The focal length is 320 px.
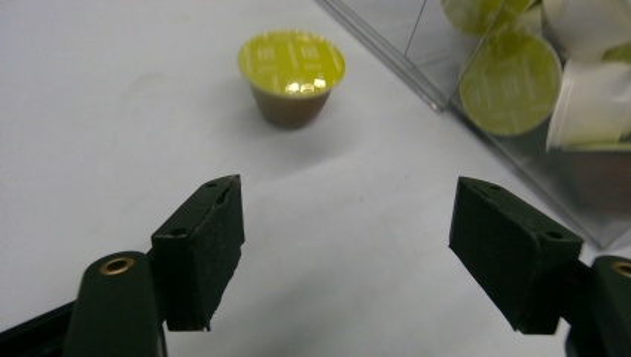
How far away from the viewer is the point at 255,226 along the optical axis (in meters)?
0.201

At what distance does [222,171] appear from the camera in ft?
0.731
